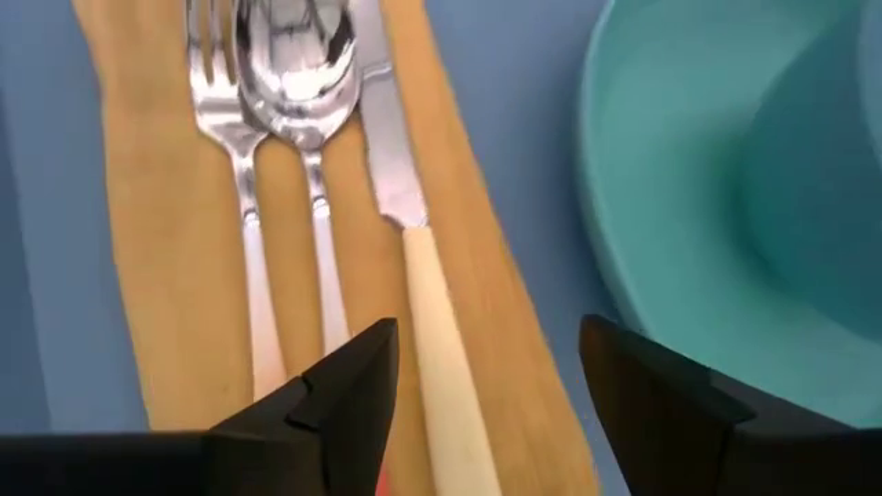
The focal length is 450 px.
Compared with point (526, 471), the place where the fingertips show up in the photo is higher.
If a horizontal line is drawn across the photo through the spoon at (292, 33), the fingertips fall below it.
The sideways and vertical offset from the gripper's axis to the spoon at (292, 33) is 2.6 inches left and 3.0 inches up.
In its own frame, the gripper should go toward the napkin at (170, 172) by 3.9 inches left and 1.2 inches up.
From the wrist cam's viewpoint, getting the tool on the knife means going down.
